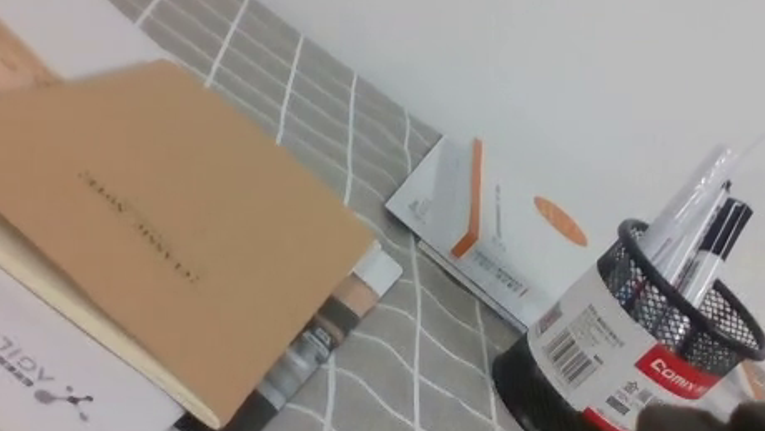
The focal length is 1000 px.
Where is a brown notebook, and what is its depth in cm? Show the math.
Position in the image: (190, 227)
Edge pixels: (38, 90), (300, 330)
Apparent size = sqrt((300 - 38)**2 + (330 - 90)**2) = 355 px
Real size ~ 14.1 cm
Distance = focal length * real size / apparent size = 1000 * 14.1 / 355 = 39.7 cm
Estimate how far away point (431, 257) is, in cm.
56.5
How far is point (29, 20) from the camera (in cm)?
47.0
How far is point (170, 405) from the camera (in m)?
0.33
